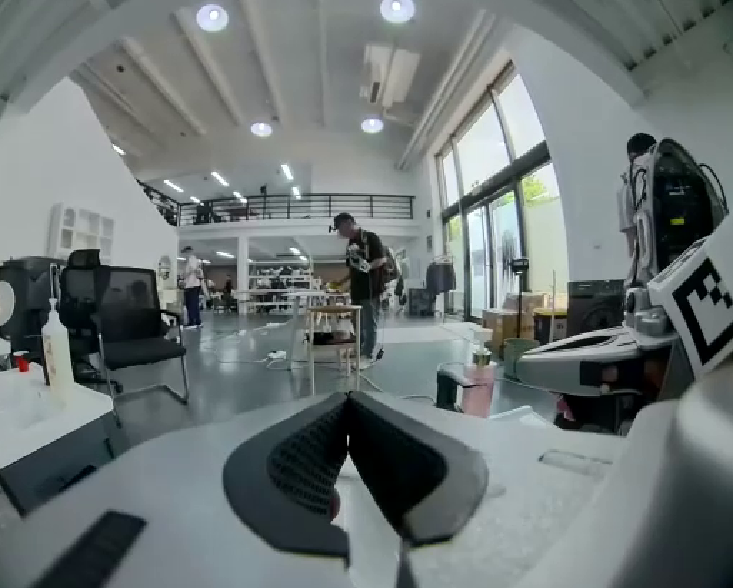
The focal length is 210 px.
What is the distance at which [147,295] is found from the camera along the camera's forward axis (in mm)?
1161

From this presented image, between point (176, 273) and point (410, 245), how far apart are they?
610.1cm

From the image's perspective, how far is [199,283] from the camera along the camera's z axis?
11.100 ft

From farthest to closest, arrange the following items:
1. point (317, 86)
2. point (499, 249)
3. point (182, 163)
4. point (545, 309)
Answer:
1. point (182, 163)
2. point (317, 86)
3. point (499, 249)
4. point (545, 309)

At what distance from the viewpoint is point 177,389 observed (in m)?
1.288

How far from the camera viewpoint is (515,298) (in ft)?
8.454

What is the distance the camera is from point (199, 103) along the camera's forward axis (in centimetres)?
365.8

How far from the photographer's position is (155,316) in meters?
1.173

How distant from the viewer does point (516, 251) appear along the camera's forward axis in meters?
3.116

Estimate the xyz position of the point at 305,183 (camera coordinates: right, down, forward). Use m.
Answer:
(-1.884, -3.437, 6.083)

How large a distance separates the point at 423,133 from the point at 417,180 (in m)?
1.402

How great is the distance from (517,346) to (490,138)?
3838 millimetres

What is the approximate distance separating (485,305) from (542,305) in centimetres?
152.9

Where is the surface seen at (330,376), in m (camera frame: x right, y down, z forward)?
(-0.318, 0.760, 1.894)

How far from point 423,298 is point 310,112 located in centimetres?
615.2

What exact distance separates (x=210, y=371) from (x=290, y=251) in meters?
4.905

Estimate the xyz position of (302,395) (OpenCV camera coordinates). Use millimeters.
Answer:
(-476, 776, 1520)

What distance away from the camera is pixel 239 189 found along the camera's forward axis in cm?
564.7

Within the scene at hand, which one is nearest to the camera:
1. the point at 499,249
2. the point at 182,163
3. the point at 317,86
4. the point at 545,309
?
the point at 545,309

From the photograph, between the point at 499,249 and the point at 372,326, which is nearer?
the point at 372,326

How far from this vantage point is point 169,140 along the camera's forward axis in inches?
169.86

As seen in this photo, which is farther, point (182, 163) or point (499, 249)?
point (182, 163)
